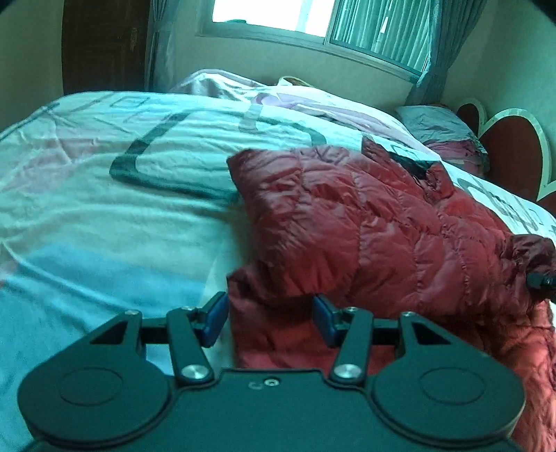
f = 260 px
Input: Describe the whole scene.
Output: A dark red quilted blanket lies partly folded over on a bed with a patterned blue-green and white cover. Black gripper parts show along the bottom edge, and more bedding is bunched up toward the far side. Behind the bed are a bright window with teal curtains and a dark brown door.
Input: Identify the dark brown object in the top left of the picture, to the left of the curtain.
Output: A wooden door
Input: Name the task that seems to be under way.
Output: Folding a blanket on a bed
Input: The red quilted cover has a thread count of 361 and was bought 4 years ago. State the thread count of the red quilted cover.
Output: The red quilted cover has a thread count of 361.
Input: how far away is the spot at (438,125) from the camera in this shot
Output: 118.5 centimetres
Input: Tell me if the pale quilt at (121,194) is beyond 30 centimetres from the camera. Reply YES or NO.
Output: NO
Input: Depth to point (165,207), please.
Output: 21.7 centimetres
Input: i need the depth for the crumpled pink blanket at (295,101)
Output: 57.9 centimetres
